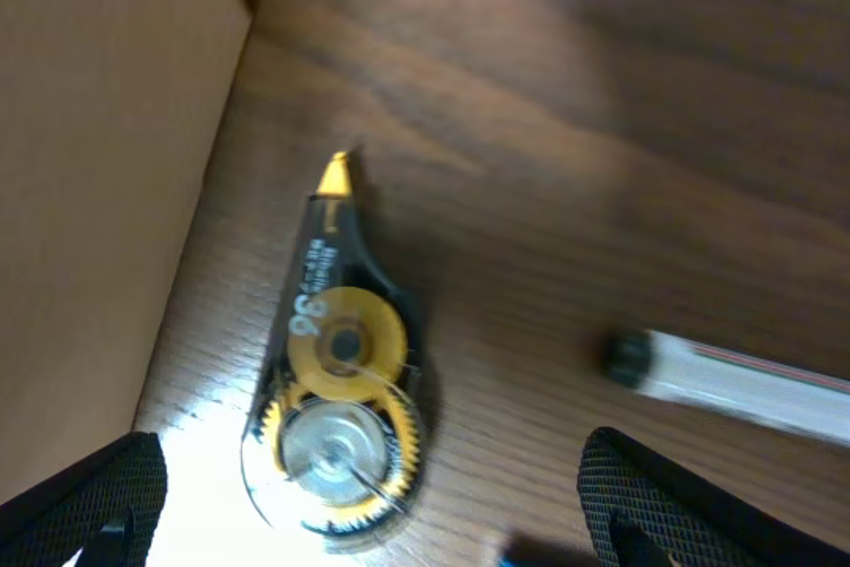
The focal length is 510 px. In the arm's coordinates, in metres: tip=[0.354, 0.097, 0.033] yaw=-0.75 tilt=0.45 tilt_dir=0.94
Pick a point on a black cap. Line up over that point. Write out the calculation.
Black cap: pixel (630, 359)
Going straight down, the gripper lands at: (374, 423)
Error right in the image ≈ 0.063 m
Error up in the image ≈ 0.018 m
Image right, in the arm's axes = (cos(yaw), sin(yaw)) = (cos(-0.75), sin(-0.75)) = (0.732, -0.682)
Image up, in the arm's axes = (-sin(yaw), cos(yaw)) = (0.682, 0.732)
Move = error right · image right + error up · image up = 0.063 · (0.732, -0.682) + 0.018 · (0.682, 0.732) = (0.058, -0.030) m
New position = tip + move = (0.354, 0.097) + (0.058, -0.030) = (0.412, 0.067) m
Length of the move = √(0.058² + (-0.030)²) = 0.065 m
Already lined up (within 0.02 m)? 0.065 ≥ 0.02, so no
